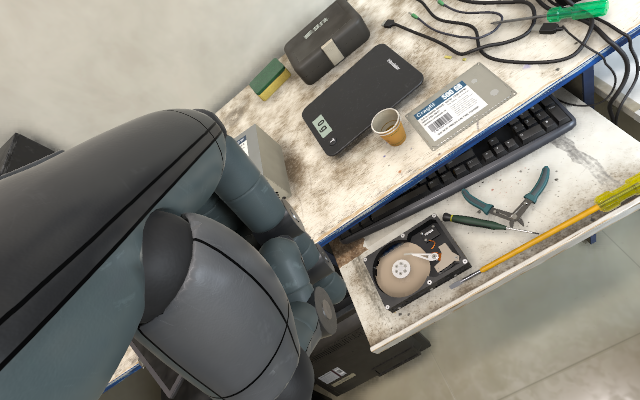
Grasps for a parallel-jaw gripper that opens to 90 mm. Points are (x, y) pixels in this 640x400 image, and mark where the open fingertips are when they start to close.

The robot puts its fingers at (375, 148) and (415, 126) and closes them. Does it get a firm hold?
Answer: Yes

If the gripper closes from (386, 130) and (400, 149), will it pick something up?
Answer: Yes

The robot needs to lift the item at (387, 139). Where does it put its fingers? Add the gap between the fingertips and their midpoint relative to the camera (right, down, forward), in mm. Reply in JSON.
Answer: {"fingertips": [[380, 150], [413, 127]], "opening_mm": 63, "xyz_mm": [126, -100, 615]}

